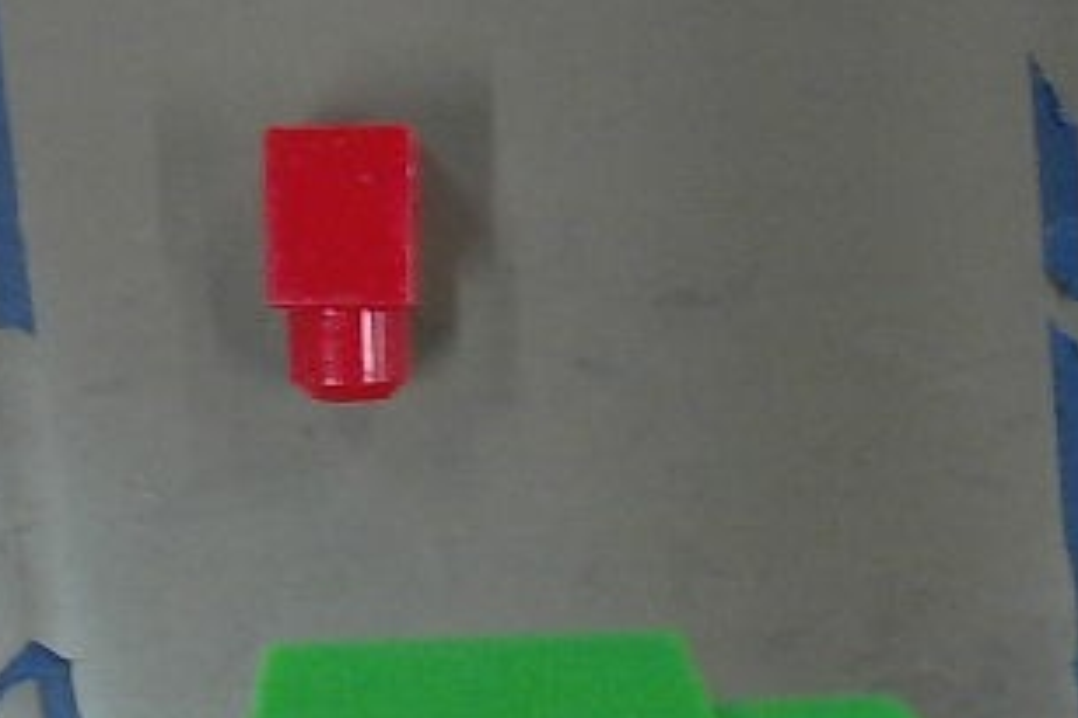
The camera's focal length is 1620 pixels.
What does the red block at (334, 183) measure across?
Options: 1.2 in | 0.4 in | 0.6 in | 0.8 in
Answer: 1.2 in
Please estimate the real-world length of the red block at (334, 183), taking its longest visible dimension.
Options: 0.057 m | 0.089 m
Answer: 0.057 m
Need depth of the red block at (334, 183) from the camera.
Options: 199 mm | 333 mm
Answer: 333 mm
